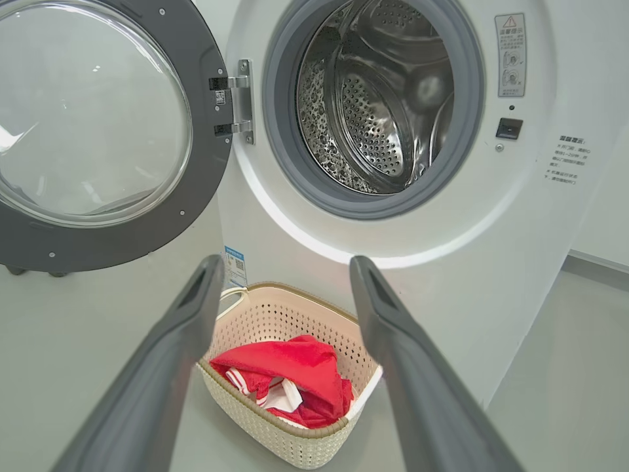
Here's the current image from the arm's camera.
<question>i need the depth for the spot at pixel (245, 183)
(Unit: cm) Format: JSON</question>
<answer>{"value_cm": 60.0}</answer>
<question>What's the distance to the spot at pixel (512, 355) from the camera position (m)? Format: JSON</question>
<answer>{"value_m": 0.461}</answer>
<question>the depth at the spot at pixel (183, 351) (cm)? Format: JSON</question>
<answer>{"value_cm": 6.7}</answer>
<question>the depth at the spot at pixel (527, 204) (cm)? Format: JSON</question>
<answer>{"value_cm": 37.4}</answer>
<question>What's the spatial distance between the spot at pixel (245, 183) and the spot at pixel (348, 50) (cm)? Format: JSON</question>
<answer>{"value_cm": 43.6}</answer>
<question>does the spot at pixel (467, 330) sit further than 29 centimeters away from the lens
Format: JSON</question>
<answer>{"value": true}</answer>
